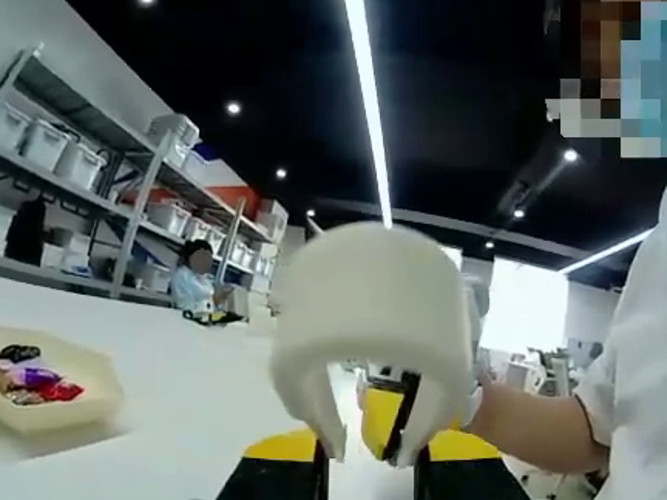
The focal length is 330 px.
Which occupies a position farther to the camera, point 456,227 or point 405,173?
point 456,227

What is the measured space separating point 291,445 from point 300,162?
4.503 meters

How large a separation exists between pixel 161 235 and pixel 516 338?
5717 mm

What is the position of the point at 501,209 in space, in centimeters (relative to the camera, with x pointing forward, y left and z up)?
(432.0, -243.0, 65.4)

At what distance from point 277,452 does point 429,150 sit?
379.4 cm

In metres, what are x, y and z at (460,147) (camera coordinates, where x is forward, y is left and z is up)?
(3.278, -1.365, 1.163)

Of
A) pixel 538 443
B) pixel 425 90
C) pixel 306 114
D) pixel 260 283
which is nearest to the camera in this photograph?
pixel 538 443

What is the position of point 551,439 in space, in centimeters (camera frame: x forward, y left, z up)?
(26.1, -24.5, -21.1)

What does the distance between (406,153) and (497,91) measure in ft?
4.937

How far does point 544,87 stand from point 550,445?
2.795m

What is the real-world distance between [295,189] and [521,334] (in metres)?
4.756

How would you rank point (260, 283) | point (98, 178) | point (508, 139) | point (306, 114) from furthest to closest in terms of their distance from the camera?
point (260, 283) > point (306, 114) > point (508, 139) > point (98, 178)

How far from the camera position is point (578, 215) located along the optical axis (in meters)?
3.642

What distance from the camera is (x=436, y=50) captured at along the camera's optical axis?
210.5 centimetres

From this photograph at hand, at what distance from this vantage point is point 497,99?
2.400 metres

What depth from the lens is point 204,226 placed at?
10.374 ft

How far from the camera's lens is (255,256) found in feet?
14.845

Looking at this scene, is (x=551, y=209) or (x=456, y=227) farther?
(x=456, y=227)

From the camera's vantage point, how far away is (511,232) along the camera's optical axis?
4.789 meters

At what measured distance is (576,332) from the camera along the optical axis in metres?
4.875

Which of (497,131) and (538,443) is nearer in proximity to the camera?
(538,443)

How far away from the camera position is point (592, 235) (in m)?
3.963

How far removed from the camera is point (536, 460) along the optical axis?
0.878ft
